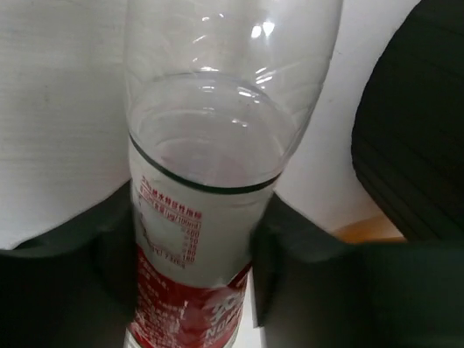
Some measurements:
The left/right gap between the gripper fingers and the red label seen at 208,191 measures 0.5 centimeters to the right.
